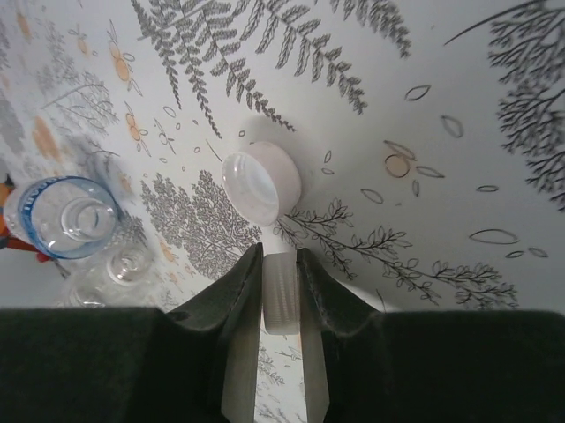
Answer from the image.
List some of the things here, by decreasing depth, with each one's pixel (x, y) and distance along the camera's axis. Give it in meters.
1. clear plastic bottle: [64, 217], 0.234 m
2. white plastic cap: [260, 181], 0.142 m
3. white plastic cap: [280, 278], 0.138 m

